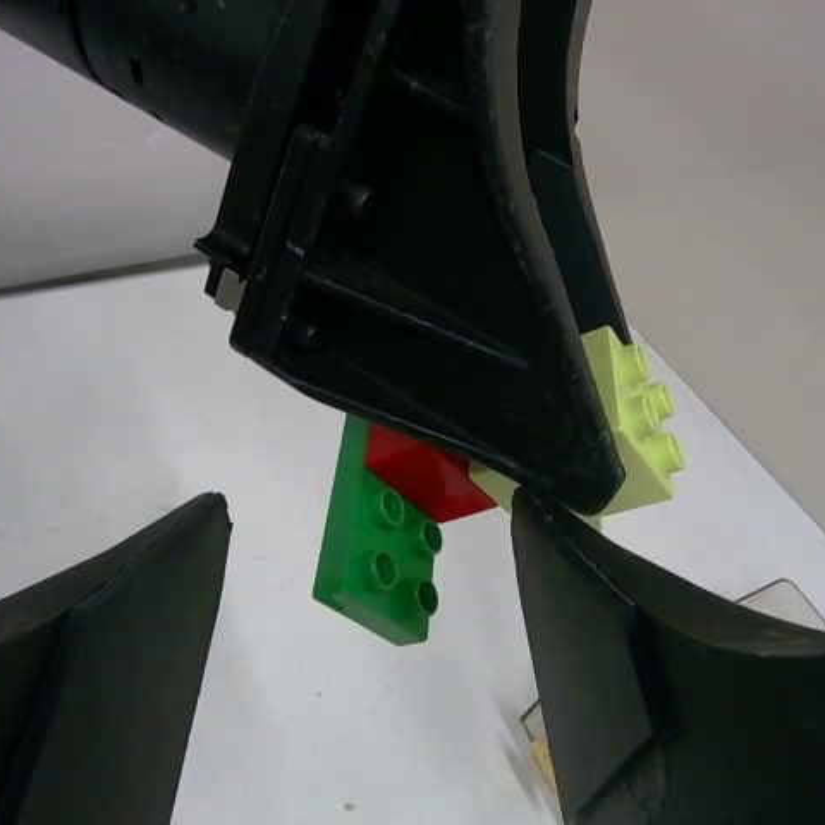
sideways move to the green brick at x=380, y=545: right: 0.2 cm
